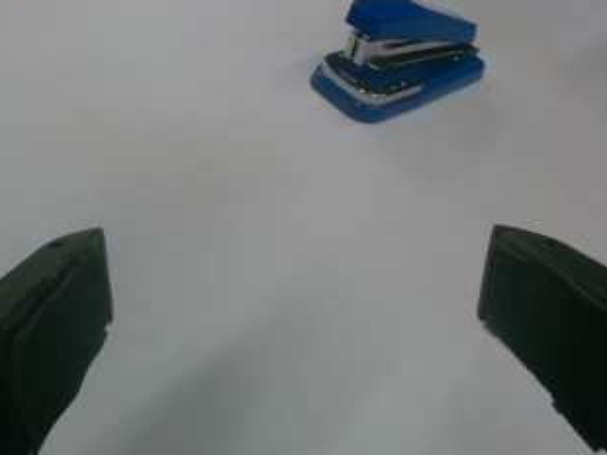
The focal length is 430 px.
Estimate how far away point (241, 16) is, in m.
0.33
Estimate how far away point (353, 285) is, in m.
0.18
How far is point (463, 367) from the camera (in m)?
0.16
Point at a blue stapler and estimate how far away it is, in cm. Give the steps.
Location: (406, 61)
Edge pixels: (311, 83), (466, 22)
Size in the image = √((466 - 311)² + (83 - 22)²) = 167 px
Real size ≈ 10.9 cm
Distance from the camera = focal length · real size / size in the image = 430 · 10.9 / 167 = 28.1 cm
